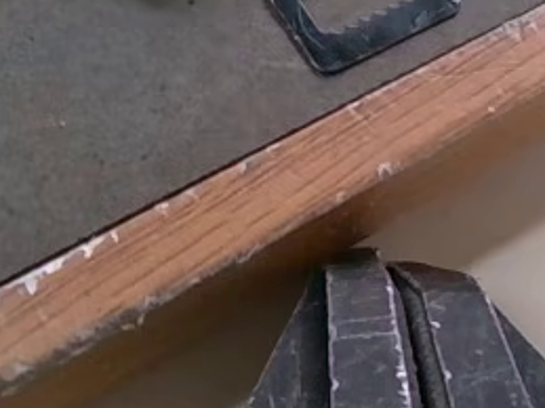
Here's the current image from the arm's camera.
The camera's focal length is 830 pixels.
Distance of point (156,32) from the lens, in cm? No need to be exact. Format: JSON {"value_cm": 10}
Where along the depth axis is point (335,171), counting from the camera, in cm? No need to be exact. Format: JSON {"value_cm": 9}
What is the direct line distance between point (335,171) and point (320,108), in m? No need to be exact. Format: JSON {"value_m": 0.01}
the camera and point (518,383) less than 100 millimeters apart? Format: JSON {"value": true}
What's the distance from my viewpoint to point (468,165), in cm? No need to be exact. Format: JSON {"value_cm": 10}
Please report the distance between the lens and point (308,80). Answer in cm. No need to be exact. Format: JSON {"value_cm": 10}
